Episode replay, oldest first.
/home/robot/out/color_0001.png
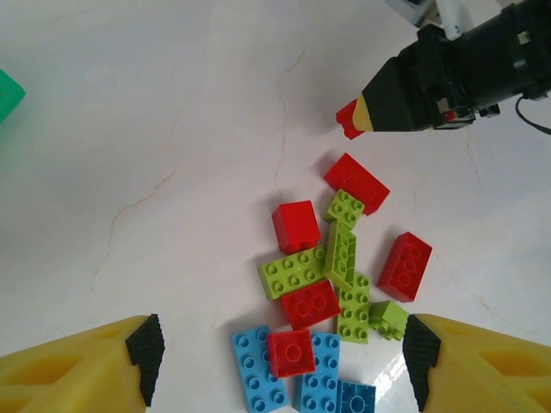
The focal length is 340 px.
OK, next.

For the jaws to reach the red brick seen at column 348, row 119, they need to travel 6.6 cm right, 0.6 cm up and 26.2 cm forward.
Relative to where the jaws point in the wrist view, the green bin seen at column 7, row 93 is 3.6 cm up.
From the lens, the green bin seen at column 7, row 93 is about 27.7 cm away.
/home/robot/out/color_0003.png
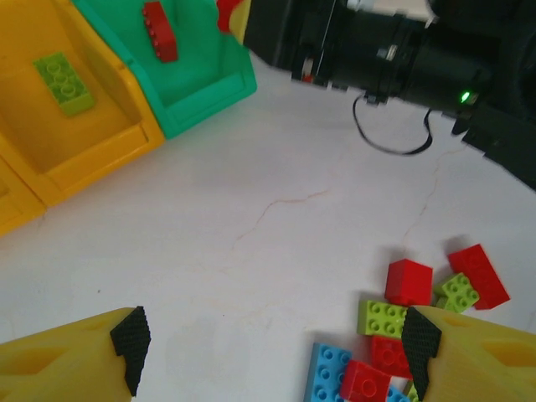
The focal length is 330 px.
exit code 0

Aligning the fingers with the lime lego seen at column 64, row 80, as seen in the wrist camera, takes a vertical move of 3.8 cm up.
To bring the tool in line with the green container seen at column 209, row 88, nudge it left.
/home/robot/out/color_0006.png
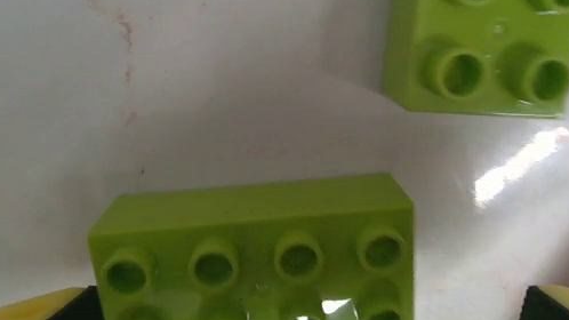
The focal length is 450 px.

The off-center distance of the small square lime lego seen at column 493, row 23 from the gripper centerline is 3.2 cm right.
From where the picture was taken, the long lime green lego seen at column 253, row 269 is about 8.7 cm away.
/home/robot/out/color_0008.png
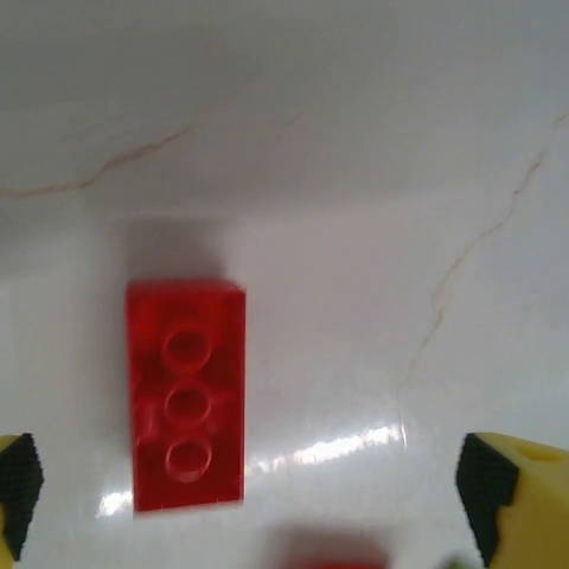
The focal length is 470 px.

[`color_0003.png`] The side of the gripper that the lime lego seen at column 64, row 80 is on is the left.
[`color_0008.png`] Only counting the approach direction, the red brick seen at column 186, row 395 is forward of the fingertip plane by 3.5 cm.
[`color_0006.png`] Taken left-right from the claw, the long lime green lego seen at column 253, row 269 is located 1.1 cm left.
